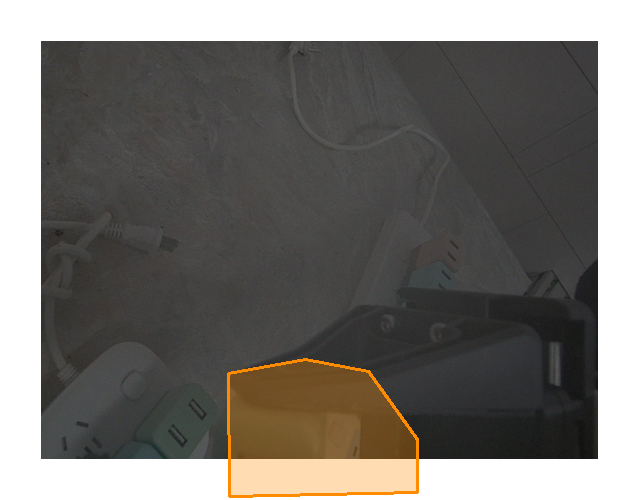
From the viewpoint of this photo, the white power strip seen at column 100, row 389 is 24.5 cm away.
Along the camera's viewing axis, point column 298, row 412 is 10.5 cm out.
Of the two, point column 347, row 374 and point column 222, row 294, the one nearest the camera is point column 347, row 374.
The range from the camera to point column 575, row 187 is 70.0 cm.
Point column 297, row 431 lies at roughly 9.7 cm from the camera.
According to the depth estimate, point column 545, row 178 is 71.7 cm from the camera.
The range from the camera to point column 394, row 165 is 60.3 cm.
